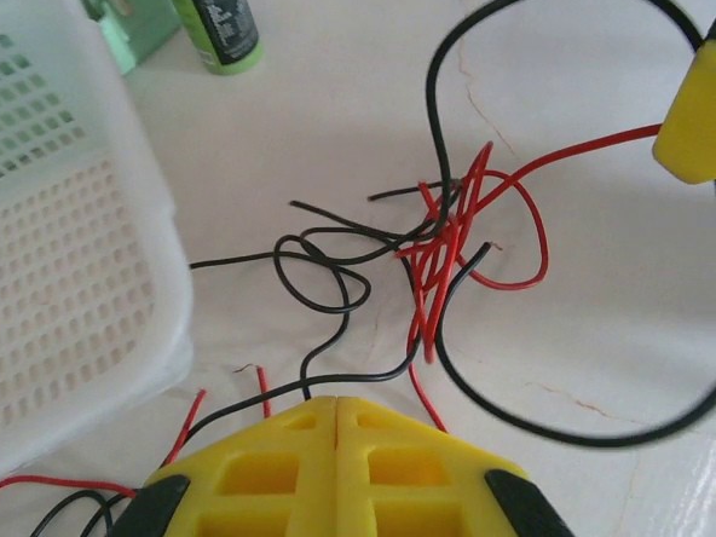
If you guide a person sharing the camera's view toward the white basket located at (67,288) by clock directions, with 12 straight ahead, is it closer to 3 o'clock or 9 o'clock?
9 o'clock
To keep the white basket located at (67,288) in the shot while discarding one half, right or left, which half goes?
right
